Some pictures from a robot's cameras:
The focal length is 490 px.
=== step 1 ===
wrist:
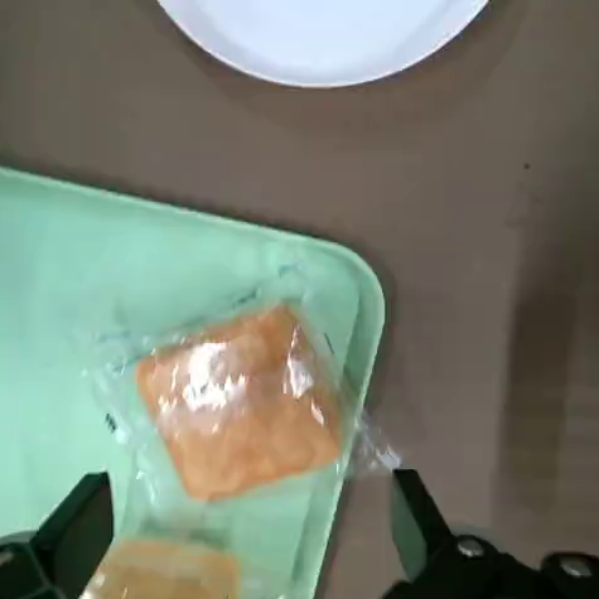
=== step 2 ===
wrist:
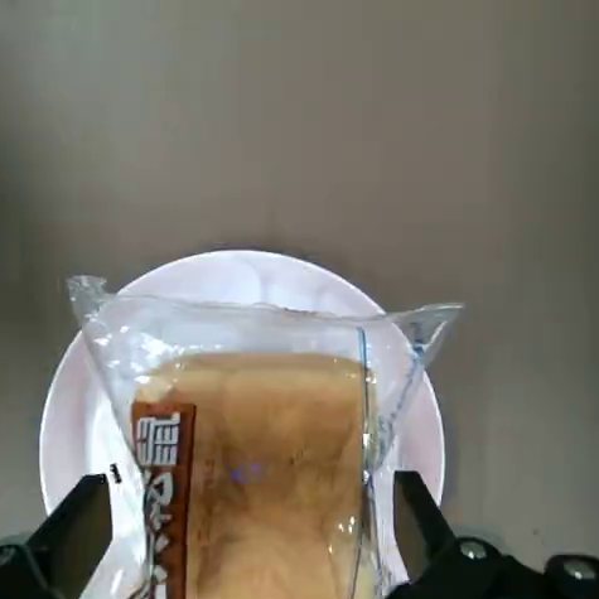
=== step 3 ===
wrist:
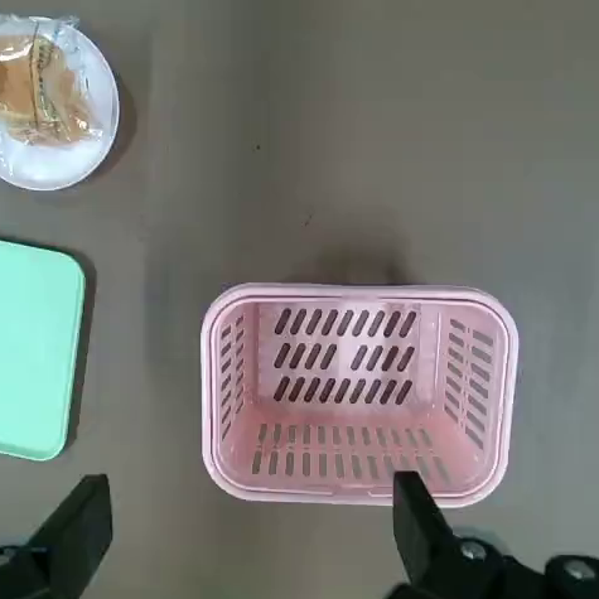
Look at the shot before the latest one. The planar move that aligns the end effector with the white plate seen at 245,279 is 1.0 cm left and 5.7 cm up.
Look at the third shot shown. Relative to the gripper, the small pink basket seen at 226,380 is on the left.
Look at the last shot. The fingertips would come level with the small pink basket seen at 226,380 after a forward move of 32.1 cm.
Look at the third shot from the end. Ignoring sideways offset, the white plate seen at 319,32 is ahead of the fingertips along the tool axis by 10.0 cm.
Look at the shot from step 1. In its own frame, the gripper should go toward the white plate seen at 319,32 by 2.6 cm right and 17.6 cm up.
